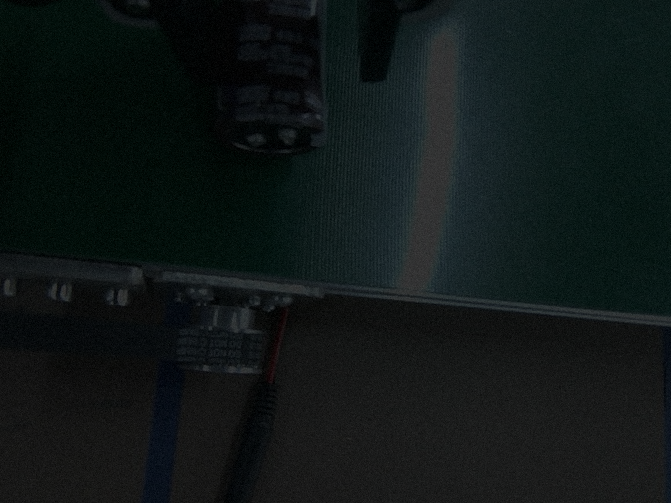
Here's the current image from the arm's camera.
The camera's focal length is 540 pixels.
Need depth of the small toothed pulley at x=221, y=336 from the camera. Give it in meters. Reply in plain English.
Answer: 0.168 m or so.
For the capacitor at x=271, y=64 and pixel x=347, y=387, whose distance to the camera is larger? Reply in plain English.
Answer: It's pixel x=347, y=387.
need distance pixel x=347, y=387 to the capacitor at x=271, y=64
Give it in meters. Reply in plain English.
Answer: 0.138 m
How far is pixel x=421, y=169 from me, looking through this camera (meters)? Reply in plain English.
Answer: The camera is 0.174 m from pixel x=421, y=169.
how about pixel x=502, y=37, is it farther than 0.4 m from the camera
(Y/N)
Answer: N
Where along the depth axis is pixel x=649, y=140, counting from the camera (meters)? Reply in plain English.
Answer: The depth is 0.203 m.
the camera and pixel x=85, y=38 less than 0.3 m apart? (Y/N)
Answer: Y
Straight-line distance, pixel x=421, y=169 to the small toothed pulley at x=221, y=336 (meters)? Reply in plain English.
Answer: About 0.083 m apart.
